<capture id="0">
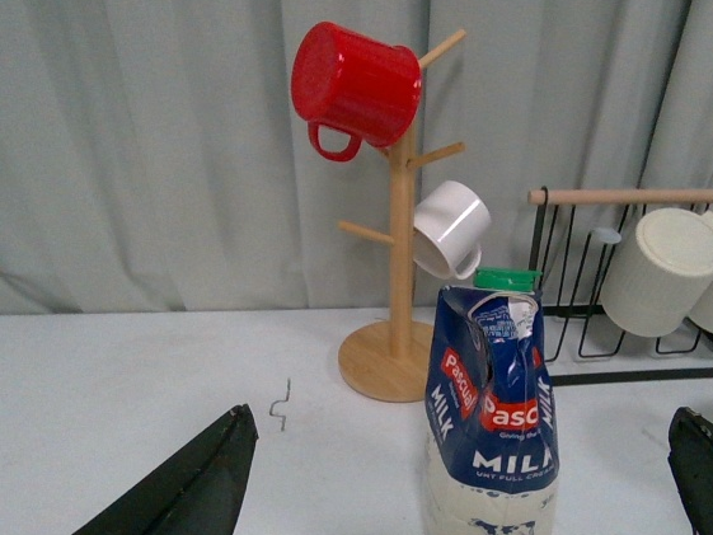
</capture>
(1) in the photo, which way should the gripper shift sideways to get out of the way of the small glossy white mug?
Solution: left
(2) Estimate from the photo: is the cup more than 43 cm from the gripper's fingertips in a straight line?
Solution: no
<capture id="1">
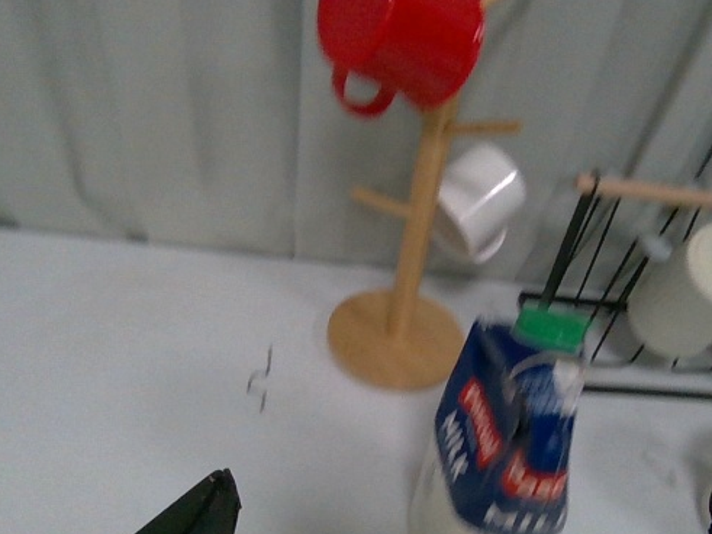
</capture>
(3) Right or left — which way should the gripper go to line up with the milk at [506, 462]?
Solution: right
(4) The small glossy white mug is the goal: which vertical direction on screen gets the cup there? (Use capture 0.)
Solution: down
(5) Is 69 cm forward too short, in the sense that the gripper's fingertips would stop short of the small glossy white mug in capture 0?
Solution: no
